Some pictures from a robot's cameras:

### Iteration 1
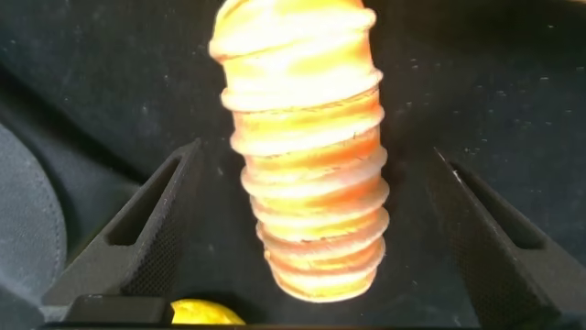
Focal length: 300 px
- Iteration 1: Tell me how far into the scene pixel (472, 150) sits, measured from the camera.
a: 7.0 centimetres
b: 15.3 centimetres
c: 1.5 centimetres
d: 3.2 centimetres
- b
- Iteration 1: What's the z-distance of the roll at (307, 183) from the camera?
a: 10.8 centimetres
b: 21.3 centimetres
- a

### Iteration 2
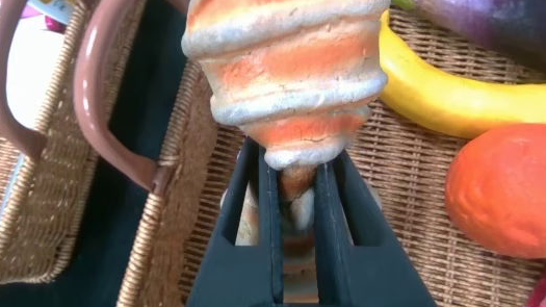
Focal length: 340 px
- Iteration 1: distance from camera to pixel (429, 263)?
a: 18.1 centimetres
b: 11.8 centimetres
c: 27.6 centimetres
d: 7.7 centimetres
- a
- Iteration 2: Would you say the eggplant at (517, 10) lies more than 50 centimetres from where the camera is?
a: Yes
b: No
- b

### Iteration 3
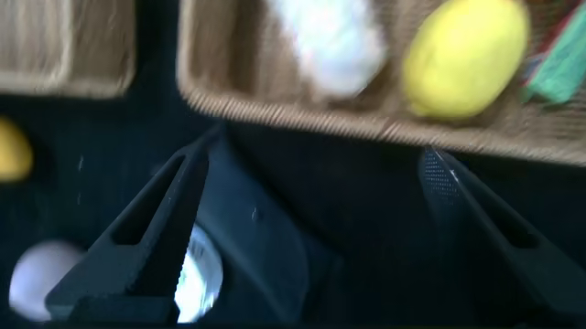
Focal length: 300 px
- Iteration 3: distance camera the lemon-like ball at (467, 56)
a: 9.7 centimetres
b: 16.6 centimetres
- b
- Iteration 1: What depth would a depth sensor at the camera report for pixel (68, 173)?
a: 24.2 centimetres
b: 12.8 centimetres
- b

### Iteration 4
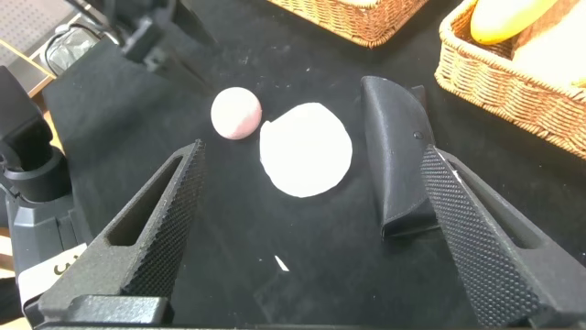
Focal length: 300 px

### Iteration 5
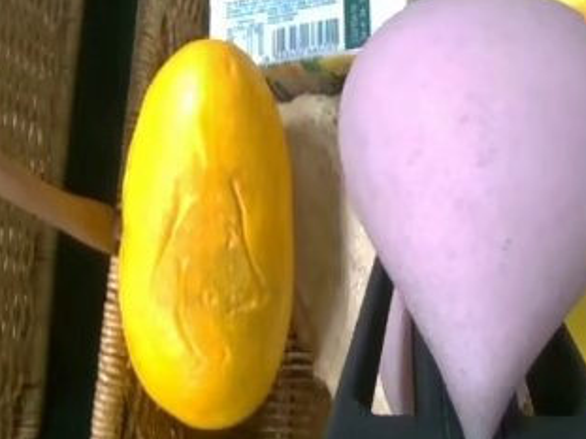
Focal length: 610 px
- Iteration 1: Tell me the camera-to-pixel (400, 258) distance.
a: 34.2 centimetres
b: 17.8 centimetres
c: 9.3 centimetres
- b
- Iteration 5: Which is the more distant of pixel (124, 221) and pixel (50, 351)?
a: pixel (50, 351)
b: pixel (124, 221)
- a
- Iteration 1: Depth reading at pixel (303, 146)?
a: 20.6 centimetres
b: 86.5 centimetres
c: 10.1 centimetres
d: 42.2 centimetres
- c
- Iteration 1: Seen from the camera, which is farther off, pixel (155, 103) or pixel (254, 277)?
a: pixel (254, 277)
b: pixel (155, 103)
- a
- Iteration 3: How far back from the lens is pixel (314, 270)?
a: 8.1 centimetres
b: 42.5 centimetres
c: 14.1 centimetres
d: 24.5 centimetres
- d
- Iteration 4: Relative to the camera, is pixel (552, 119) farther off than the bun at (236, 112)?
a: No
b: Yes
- a
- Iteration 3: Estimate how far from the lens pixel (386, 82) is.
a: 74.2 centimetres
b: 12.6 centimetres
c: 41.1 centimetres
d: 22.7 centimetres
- d
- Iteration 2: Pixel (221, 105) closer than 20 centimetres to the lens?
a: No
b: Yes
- b
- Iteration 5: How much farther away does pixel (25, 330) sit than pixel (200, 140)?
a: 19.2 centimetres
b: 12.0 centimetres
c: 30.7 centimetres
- b
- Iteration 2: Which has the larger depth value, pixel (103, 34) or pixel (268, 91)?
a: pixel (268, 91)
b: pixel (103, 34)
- b
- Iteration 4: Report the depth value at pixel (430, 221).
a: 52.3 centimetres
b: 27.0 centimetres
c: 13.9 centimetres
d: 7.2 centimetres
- b
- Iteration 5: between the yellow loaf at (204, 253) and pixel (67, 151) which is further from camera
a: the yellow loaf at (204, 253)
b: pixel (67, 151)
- b
